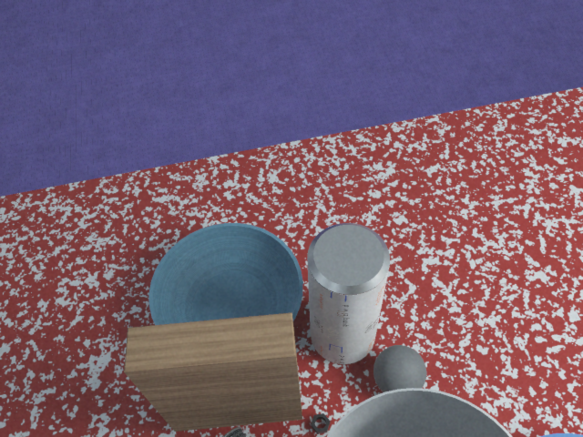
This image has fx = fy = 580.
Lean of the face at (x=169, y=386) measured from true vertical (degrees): 0 deg
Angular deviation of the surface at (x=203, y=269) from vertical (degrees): 50 deg
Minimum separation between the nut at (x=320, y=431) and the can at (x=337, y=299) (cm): 4 centimeters
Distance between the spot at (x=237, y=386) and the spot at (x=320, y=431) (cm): 10 centimeters
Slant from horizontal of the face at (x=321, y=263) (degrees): 1 deg
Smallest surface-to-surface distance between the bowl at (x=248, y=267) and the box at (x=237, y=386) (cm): 1 centimeter
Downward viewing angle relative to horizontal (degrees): 56 deg
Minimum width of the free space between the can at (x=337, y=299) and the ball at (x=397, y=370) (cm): 1 centimeter
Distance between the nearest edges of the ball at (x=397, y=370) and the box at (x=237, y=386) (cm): 6 centimeters
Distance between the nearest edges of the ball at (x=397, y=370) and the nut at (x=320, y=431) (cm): 4 centimeters
